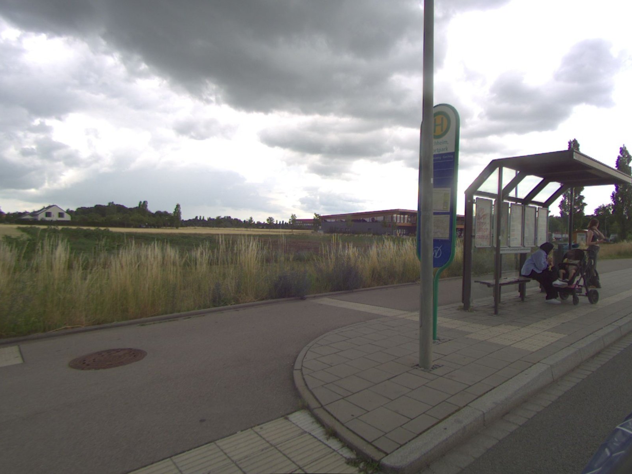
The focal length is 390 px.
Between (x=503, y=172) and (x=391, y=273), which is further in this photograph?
(x=391, y=273)

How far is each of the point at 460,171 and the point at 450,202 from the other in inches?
15.2

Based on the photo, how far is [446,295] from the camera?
8643mm

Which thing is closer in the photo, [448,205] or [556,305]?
[448,205]

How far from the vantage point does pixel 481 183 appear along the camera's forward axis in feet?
23.0

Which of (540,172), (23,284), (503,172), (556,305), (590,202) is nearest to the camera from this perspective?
(23,284)

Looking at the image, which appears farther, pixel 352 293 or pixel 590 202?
pixel 590 202

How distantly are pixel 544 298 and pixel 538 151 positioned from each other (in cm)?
338

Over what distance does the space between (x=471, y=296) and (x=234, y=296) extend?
5.08 metres

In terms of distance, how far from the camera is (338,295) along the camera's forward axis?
337 inches

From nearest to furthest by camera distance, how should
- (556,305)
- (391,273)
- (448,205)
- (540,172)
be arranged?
(448,205) → (556,305) → (540,172) → (391,273)

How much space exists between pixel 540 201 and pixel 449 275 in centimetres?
393

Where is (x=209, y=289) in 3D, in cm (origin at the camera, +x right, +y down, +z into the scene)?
(-214, 101, 787)

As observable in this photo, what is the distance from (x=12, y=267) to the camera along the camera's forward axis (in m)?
5.87

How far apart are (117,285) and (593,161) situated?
8.28 meters

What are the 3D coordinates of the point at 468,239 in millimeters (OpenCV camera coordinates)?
(2743, 41, 7079)

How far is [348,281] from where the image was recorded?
30.5 ft

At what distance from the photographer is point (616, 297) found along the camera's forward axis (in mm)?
8400

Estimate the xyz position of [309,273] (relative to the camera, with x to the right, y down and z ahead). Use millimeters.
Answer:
(-167, 879, 9631)

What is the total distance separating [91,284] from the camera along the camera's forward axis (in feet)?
21.4

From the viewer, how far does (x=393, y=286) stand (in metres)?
10.3

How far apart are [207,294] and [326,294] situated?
257cm

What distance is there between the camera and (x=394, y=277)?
1081 cm
